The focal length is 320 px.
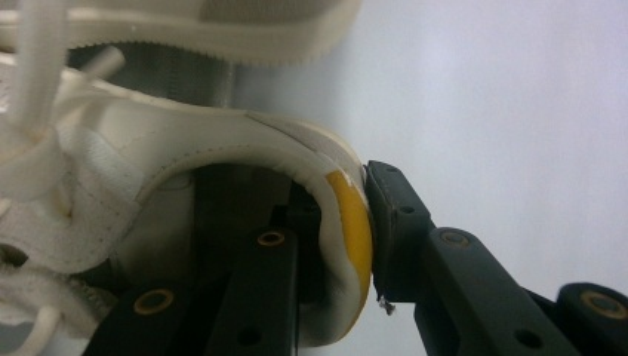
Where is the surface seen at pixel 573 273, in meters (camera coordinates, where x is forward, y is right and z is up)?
(0.145, 0.118, -0.043)

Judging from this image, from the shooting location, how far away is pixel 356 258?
0.078 metres

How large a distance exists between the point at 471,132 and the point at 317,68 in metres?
0.075

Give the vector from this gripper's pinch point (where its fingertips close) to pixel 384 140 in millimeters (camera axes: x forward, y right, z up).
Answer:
(32, 22, 25)

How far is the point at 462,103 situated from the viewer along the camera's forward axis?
144 millimetres

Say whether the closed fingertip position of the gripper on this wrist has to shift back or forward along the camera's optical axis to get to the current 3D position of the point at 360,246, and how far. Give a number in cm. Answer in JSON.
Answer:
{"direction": "back", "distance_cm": 3.5}

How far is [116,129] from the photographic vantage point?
0.074m

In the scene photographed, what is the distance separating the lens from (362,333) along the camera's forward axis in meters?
0.150

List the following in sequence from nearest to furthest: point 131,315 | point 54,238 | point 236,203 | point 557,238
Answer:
point 131,315 < point 54,238 < point 236,203 < point 557,238

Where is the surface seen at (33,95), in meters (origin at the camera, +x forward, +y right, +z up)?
(0.061, -0.054, 0.016)

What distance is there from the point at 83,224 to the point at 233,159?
0.129 ft

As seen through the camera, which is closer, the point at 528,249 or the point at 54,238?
the point at 54,238

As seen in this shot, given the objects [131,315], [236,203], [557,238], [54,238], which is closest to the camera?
[131,315]

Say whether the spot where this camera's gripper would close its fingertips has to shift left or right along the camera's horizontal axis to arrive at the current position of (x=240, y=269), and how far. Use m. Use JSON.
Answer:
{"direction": "left", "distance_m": 0.024}

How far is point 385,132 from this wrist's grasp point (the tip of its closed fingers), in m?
0.049

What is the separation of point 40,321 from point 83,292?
1.6 centimetres

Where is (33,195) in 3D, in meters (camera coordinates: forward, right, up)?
(0.068, -0.060, -0.004)

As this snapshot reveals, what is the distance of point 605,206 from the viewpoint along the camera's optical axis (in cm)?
14.3

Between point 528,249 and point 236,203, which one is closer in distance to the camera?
point 236,203

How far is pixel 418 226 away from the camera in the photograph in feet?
0.245

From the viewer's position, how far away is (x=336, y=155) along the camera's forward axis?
0.271ft

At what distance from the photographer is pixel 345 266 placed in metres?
0.078

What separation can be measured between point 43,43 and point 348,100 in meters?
0.109

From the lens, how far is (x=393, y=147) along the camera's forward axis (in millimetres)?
146

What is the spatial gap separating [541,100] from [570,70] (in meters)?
0.018

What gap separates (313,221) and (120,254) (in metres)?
0.052

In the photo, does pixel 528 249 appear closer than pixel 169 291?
No
